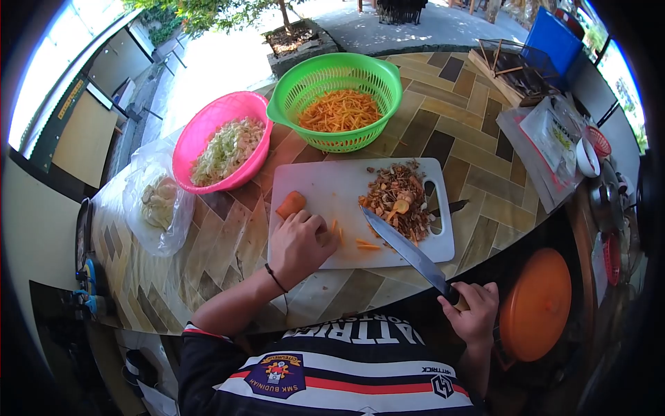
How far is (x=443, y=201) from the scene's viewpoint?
355 millimetres

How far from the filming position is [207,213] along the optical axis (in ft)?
1.35

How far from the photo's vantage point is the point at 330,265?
13.73 inches

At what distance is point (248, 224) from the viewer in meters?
0.40

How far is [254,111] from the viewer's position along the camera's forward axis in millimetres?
445

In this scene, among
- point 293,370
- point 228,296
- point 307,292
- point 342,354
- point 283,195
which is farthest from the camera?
point 283,195

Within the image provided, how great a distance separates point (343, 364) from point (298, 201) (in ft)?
0.88

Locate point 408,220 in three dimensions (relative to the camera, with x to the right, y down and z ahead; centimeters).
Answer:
(13.2, 3.1, 34.5)

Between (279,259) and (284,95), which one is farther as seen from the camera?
(284,95)

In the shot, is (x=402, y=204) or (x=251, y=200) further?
(x=251, y=200)

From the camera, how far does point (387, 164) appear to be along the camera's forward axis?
0.40 metres

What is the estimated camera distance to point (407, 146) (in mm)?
410

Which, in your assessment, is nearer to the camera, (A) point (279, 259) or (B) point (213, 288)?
(A) point (279, 259)

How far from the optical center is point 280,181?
16.02 inches

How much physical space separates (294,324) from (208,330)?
0.15 metres

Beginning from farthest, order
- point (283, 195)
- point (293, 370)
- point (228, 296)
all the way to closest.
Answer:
point (283, 195)
point (228, 296)
point (293, 370)

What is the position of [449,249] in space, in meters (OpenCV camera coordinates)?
(0.207, 0.083, 0.325)

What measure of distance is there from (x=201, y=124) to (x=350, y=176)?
385 millimetres

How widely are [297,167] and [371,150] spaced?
0.15 meters

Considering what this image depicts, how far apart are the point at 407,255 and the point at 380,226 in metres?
0.05

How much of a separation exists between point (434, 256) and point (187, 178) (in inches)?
20.12

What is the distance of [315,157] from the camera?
428mm

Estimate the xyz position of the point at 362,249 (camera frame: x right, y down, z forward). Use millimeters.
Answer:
(53, 79, 352)
